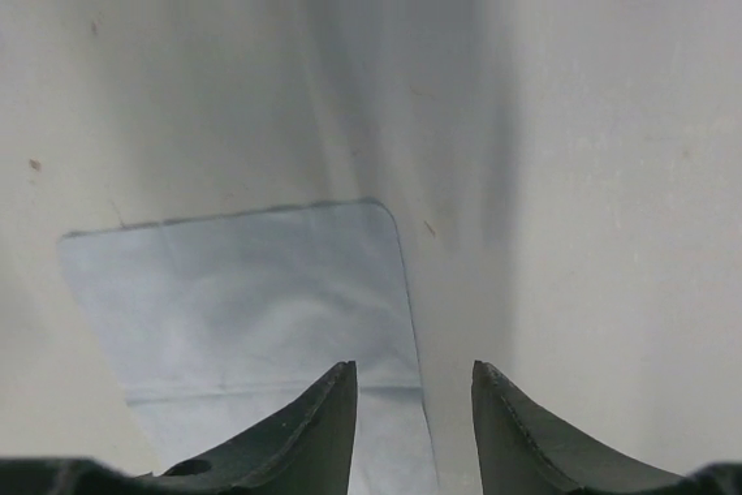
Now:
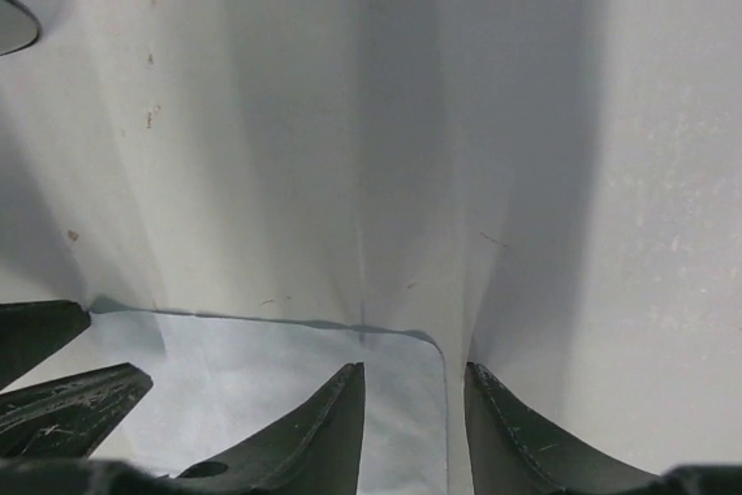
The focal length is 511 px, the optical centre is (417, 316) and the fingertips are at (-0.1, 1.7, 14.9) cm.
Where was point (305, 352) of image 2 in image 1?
[269, 240]
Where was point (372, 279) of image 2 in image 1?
[322, 153]
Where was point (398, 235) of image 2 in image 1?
[339, 104]
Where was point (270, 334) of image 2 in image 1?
[234, 229]
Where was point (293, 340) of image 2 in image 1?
[256, 231]
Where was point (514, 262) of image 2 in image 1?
[444, 116]
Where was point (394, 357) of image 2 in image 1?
[350, 228]
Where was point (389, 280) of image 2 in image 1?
[337, 151]
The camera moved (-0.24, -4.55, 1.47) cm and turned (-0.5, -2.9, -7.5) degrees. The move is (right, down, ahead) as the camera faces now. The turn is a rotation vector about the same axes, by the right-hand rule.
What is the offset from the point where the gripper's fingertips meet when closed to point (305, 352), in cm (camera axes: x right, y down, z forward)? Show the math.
Same point in image 1: (269, 240)
Lens distortion: small
Corrected for the turn = (269, 240) rotated by (0.5, 2.9, 7.5) degrees = (308, 220)
Shift in y = 220 − 352 = -132 px
Pixels from centre = 220 − 316 = -96 px
Depth = (focal length × move down − pixels from centre × move ahead) ÷ shift = (511 × (-4.55) − (-96) × 1.47) ÷ (-132) = (-2325.05 − (-141.12)) ÷ (-132) = -2183.93 ÷ (-132) = 16.5 cm
Right of the camera = (x − centre x) × depth ÷ focal length = (305 − 417) × 16.5 ÷ 511 = -3.6 cm
Down from the camera = (y − centre y) × depth ÷ focal length = (352 − 316) × 16.5 ÷ 511 = 1.2 cm
Offset = (right, down, depth) − fingertips = (-3.6, 1.2, 16.5) − (-0.1, 1.7, 14.9) = (-3.5, -0.5, 1.6) cm
Between the fingers? maybe
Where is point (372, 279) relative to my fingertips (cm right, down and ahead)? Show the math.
Same point in image 1: (322, 153)
Lens distortion: small
Corrected for the turn = (322, 153) rotated by (0.5, 2.9, 7.5) degrees = (370, 140)
Shift in y = 140 − 279 = -139 px
Pixels from centre = 140 − 316 = -176 px
Depth = (focal length × move down − pixels from centre × move ahead) ÷ shift = (511 × (-4.55) − (-176) × 1.47) ÷ (-139) = (-2325.05 − (-258.72)) ÷ (-139) = -2066.33 ÷ (-139) = 14.9 cm
Right of the camera = (x − centre x) × depth ÷ focal length = (372 − 417) × 14.9 ÷ 511 = -1.3 cm
Down from the camera = (y − centre y) × depth ÷ focal length = (279 − 316) × 14.9 ÷ 511 = -1.1 cm
Offset = (right, down, depth) − fingertips = (-1.3, -1.1, 14.9) − (-0.1, 1.7, 14.9) = (-1.2, -2.8, 0.0) cm
Between the fingers? no
